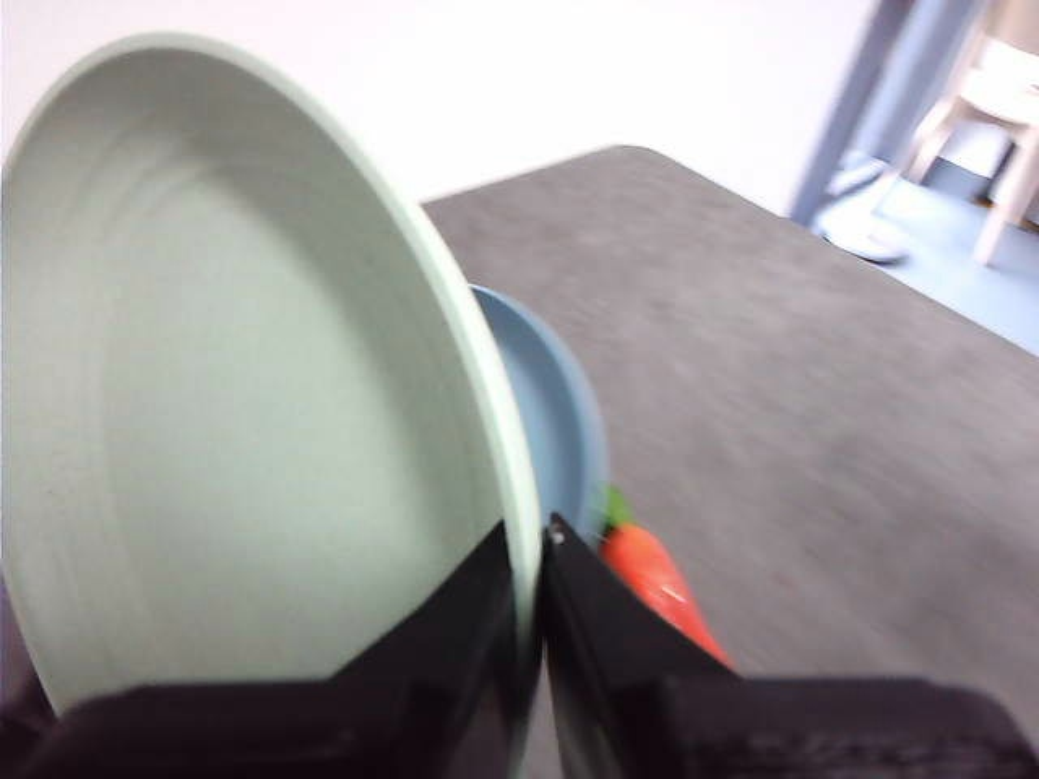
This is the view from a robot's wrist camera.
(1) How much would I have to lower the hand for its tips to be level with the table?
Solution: The drop is 29.3 centimeters.
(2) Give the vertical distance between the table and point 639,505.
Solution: Its height is 0.0 centimeters.
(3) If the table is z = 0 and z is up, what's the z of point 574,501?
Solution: It's 12.8 centimeters up.
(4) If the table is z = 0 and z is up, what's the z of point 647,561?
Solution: Its height is 3.4 centimeters.
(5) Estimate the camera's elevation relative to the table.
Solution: It's 40.0 centimeters up.
